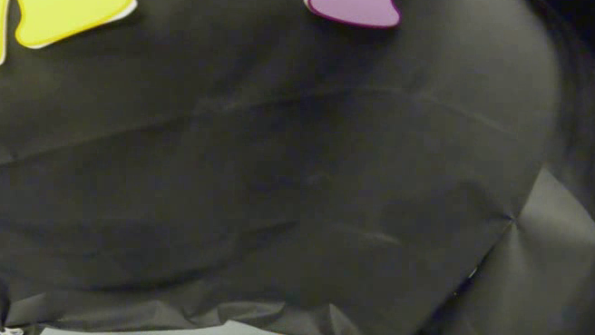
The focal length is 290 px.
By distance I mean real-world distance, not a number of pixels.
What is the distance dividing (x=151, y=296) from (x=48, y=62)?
3.020ft

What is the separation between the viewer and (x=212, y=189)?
1.592 ft

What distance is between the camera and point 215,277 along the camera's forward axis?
762 millimetres

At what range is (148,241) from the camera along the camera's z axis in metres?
0.55

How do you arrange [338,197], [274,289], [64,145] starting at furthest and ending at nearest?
[274,289]
[338,197]
[64,145]

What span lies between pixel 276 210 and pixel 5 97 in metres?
0.52

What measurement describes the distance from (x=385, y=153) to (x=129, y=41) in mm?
426

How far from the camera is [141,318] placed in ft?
2.75

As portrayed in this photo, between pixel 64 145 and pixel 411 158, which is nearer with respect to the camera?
pixel 64 145

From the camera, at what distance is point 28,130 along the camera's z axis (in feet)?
0.91

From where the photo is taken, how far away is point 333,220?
611 mm

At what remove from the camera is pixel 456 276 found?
538 millimetres

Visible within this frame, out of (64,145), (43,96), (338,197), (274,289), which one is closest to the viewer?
(43,96)

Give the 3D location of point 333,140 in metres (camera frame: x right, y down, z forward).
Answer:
(0.059, -0.052, 0.472)

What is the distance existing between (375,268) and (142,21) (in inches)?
27.53

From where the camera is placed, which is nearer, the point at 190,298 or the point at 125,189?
the point at 125,189

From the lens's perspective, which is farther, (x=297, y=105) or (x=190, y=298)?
(x=190, y=298)

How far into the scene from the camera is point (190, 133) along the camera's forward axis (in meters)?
0.39

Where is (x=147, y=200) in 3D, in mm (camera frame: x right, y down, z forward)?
(-259, 58, 459)

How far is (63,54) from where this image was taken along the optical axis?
23.1cm

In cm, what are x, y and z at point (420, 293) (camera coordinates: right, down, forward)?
(32.6, 32.3, 61.4)

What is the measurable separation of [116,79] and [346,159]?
0.38 m

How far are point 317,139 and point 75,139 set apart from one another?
36.2 cm
